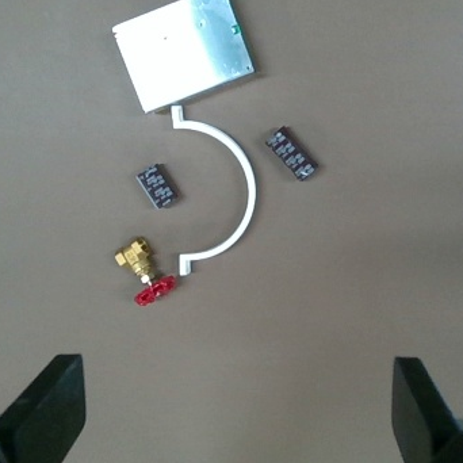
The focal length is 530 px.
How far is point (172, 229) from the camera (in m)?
0.633
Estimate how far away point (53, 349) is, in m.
0.657
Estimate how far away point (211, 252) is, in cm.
61.1
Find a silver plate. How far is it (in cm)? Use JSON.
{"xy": [183, 49], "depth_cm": 57.0}
